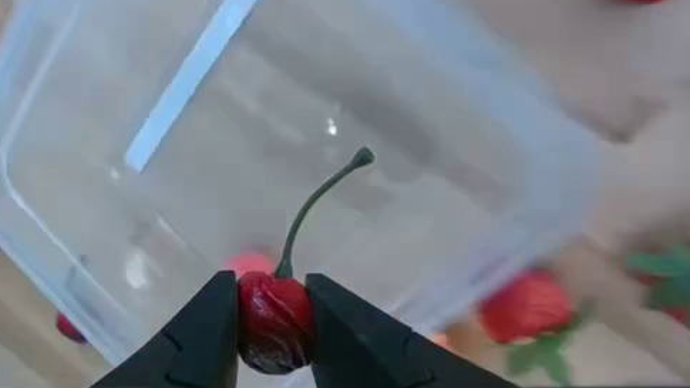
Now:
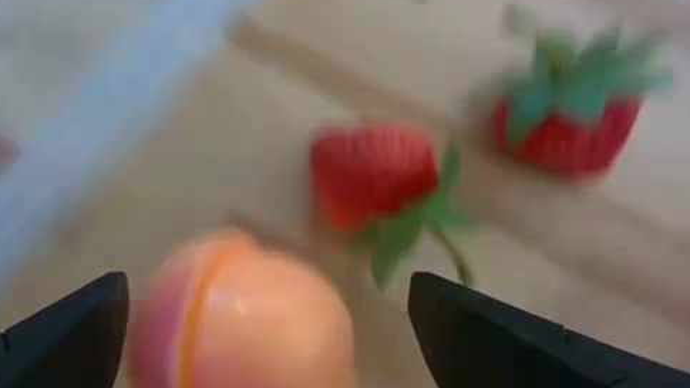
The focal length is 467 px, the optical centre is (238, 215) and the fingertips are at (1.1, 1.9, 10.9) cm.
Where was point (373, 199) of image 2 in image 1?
[520, 331]
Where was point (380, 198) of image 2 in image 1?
[525, 332]
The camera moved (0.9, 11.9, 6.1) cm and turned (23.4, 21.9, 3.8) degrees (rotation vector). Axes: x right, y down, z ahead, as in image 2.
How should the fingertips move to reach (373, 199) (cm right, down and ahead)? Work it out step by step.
Match in image 1: (520, 331)
Lens distortion: small
Corrected for the turn = (520, 331) rotated by (-23.4, -21.9, -3.8) degrees = (355, 517)
Shift in y = 517 - 199 = 318 px
Pixels from centre = 517 - 215 = 302 px
Depth = (focal length × move down - pixels from centre × move ahead) / shift = (467 × 11.9 - 302 × 6.1) / 318 = (5557.3 - 1842.2) / 318 = 3715.1 / 318 = 11.7 cm
Right of the camera = (x - centre x) × depth / focal length = (373 - 238) × 11.7 / 467 = 3.4 cm
Down from the camera = (y - centre y) × depth / focal length = (199 - 215) × 11.7 / 467 = -0.4 cm
Offset = (right, down, depth) - fingertips = (3.4, -0.4, 11.7) - (1.1, 1.9, 10.9) = (2.3, -2.3, 0.8) cm
Between the fingers? no
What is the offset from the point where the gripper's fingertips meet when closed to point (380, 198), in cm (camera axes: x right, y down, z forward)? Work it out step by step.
Match in image 1: (525, 332)
Lens distortion: small
Corrected for the turn = (525, 332) rotated by (-23.4, -21.9, -3.8) degrees = (359, 517)
Shift in y = 517 - 198 = 319 px
Pixels from centre = 517 - 215 = 302 px
Depth = (focal length × move down - pixels from centre × move ahead) / shift = (467 × 11.9 - 302 × 6.1) / 319 = (5557.3 - 1842.2) / 319 = 3715.1 / 319 = 11.6 cm
Right of the camera = (x - centre x) × depth / focal length = (380 - 238) × 11.6 / 467 = 3.5 cm
Down from the camera = (y - centre y) × depth / focal length = (198 - 215) × 11.6 / 467 = -0.4 cm
Offset = (right, down, depth) - fingertips = (3.5, -0.4, 11.6) - (1.1, 1.9, 10.9) = (2.4, -2.3, 0.7) cm
Between the fingers? no
